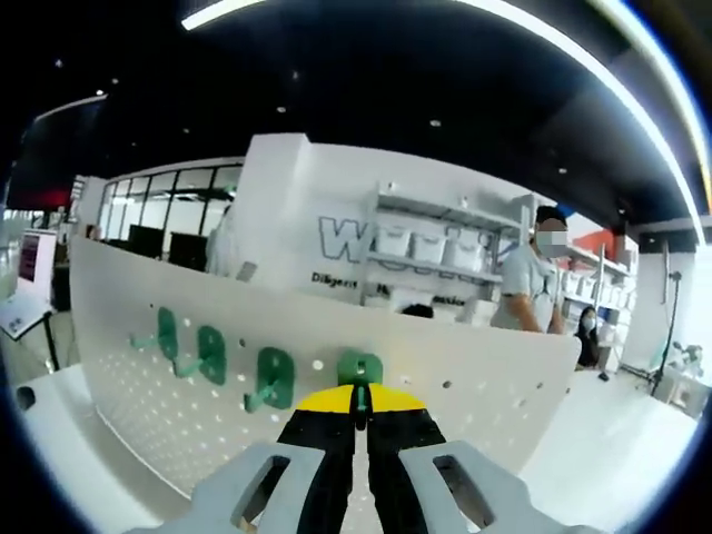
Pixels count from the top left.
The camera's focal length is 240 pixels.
Query: For the person near (532, 292) and the green hook near (361, 369), whose distance to the camera is larger?
Result: person
Query: Depth check: which is nearer the camera, the white perforated mounting plate near (467, 389) or point (340, 266)?
Result: white perforated mounting plate near (467, 389)
Query: What's the range from the camera to point (447, 188), in cm? Just the number.
Result: 251
Query: From the camera, how far is point (335, 457), in cm? Just the number.
Result: 5
Query: Is point (466, 159) nearer than 500 centimeters to the camera or not? Answer yes or no.
Result: Yes.
Query: How far away does point (543, 178) sit from the point where this was shot, in cm? Just the number.
Result: 205
Query: Determine the distance from the white perforated mounting plate near (467, 389) to the person near (532, 292). I need it in cm. Just the number.
Result: 135
